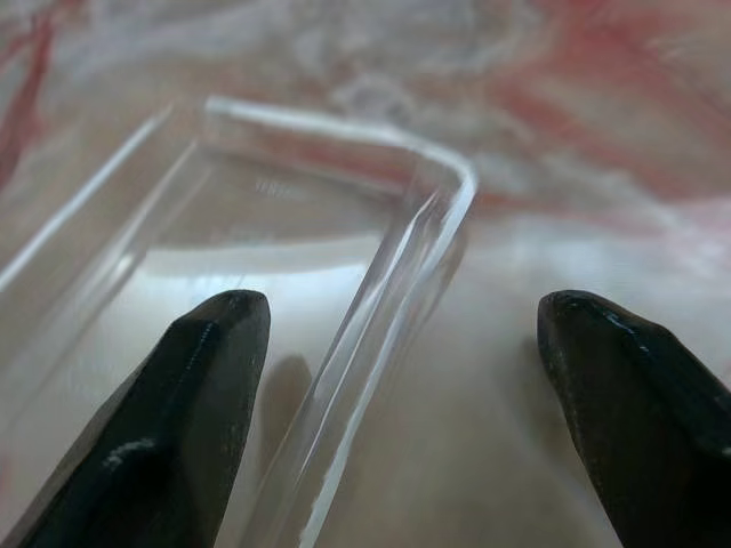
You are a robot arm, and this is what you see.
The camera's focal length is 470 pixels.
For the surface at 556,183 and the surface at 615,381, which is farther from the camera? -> surface at 556,183
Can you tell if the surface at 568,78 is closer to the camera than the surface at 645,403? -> Nope
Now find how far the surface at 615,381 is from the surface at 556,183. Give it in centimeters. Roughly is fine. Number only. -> 7
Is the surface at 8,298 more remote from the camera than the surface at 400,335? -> Yep
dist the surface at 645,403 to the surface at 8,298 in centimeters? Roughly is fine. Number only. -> 16
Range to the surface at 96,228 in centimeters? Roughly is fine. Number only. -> 14
